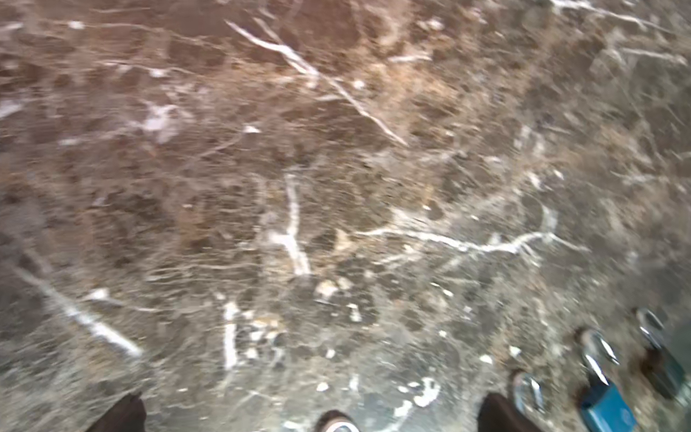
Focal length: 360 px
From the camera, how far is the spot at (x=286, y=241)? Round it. 0.25 m
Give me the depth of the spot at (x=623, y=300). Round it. 0.36 m
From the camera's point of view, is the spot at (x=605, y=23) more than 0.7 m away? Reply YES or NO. NO
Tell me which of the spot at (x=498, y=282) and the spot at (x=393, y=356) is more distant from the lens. the spot at (x=498, y=282)
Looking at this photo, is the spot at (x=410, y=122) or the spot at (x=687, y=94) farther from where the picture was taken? the spot at (x=687, y=94)
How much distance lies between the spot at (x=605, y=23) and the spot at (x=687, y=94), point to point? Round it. 0.13 m
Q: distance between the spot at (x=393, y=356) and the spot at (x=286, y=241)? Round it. 0.11 m
